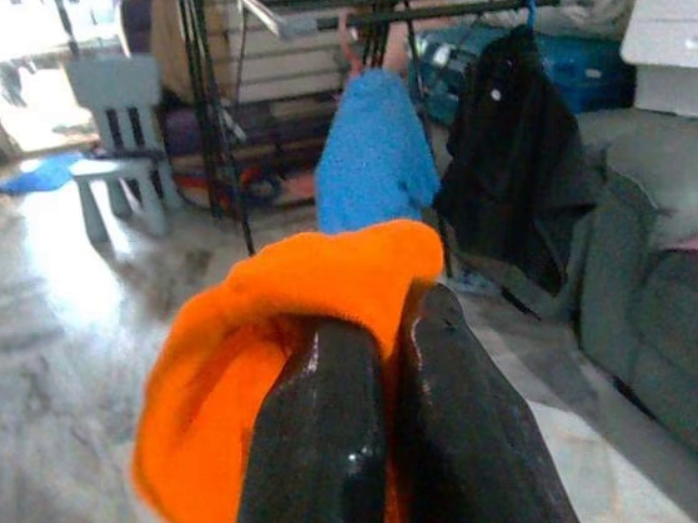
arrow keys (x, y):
Not in the image
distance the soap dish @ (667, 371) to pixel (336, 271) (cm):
Not visible
